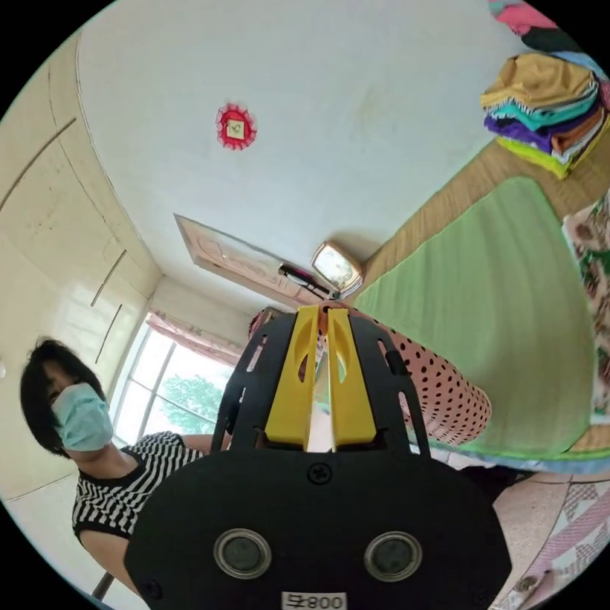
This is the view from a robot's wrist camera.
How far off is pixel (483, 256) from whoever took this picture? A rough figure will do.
21 in.
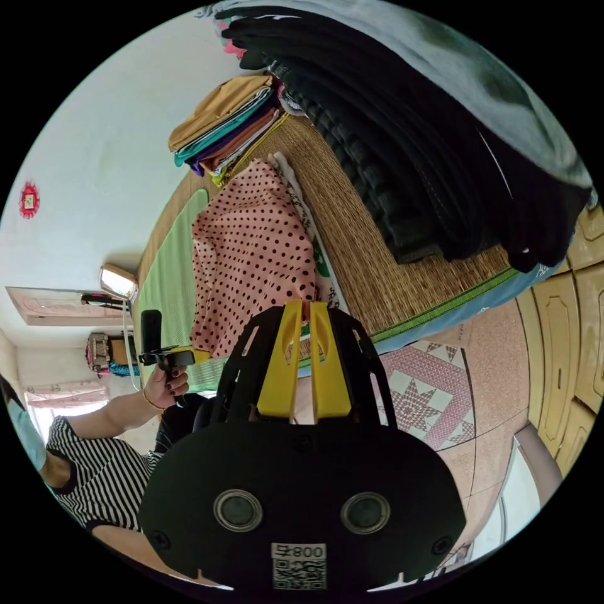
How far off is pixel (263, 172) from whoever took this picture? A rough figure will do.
12 in.
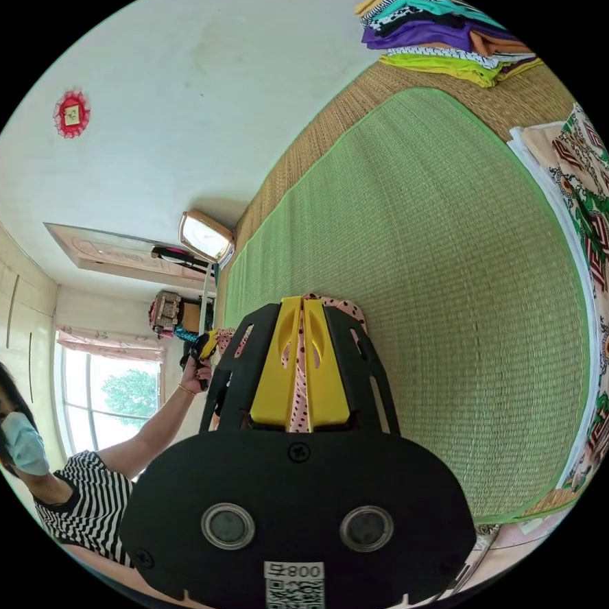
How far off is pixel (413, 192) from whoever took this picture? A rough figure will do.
11 in.
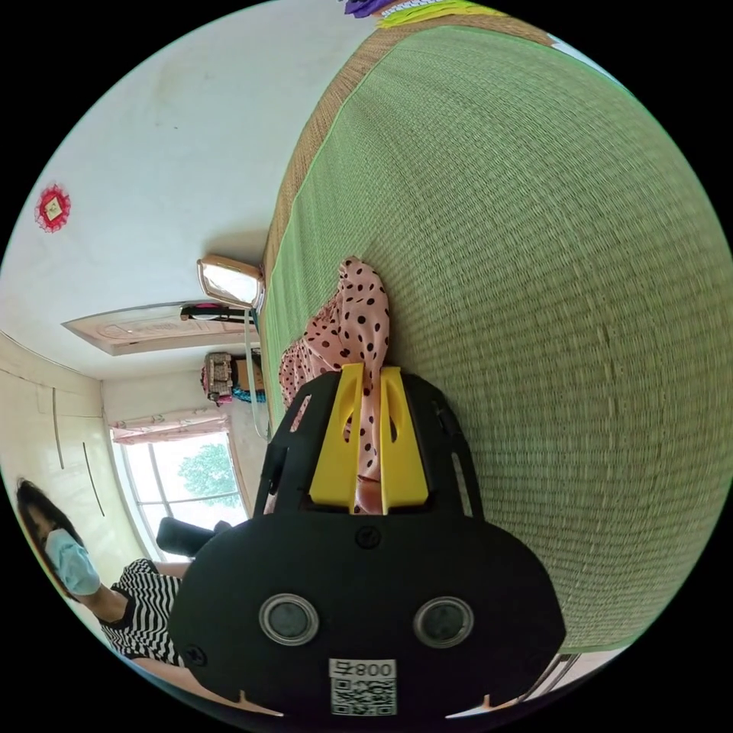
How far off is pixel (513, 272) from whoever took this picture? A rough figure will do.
4 in.
